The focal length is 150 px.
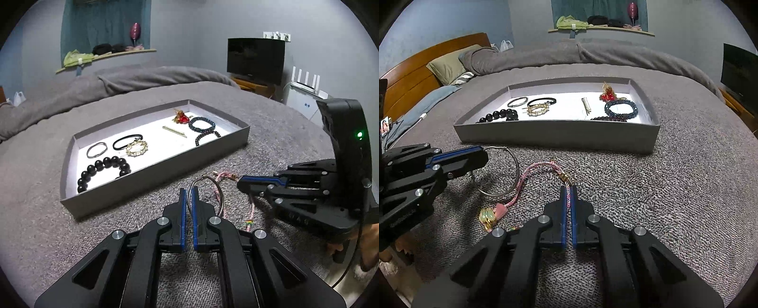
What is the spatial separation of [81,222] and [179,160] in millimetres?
141

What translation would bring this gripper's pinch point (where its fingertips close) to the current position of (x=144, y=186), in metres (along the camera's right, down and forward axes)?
(-0.052, -0.001, 0.027)

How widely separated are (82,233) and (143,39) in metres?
2.599

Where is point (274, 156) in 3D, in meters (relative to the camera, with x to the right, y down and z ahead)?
(0.147, 0.000, 0.223)

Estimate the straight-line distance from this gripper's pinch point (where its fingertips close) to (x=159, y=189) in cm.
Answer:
4.9

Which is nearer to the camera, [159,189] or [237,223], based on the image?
[237,223]

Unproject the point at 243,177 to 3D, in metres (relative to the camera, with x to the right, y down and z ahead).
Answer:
(0.068, 0.026, 0.173)

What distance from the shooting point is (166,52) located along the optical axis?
1941mm

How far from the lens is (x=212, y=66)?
1918mm

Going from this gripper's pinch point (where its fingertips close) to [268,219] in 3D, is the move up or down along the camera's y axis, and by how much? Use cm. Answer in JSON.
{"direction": "down", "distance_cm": 3.7}

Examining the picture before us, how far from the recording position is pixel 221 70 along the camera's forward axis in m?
1.812

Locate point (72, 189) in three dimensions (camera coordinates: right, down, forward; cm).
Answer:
(-16.0, 4.5, 14.7)

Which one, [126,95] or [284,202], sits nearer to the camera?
[284,202]

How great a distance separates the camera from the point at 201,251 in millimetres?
67

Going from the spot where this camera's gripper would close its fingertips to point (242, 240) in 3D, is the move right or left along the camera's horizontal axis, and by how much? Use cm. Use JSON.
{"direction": "right", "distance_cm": 3.0}

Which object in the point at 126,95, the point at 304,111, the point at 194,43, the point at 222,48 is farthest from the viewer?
the point at 194,43

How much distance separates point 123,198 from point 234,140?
0.580 feet

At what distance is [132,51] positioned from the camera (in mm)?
1706

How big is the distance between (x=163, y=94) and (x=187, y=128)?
347 millimetres

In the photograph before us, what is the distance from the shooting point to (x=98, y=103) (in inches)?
21.01

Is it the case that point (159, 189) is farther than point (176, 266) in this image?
Yes

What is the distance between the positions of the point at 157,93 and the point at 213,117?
1.226 ft

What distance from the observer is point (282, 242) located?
0.111 meters

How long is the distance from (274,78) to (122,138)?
53.41 inches

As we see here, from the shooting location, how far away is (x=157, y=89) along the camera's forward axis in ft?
2.109

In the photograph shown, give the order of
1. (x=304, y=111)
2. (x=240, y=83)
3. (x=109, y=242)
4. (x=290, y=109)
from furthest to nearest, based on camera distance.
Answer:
(x=240, y=83)
(x=304, y=111)
(x=290, y=109)
(x=109, y=242)

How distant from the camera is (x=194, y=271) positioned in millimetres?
99
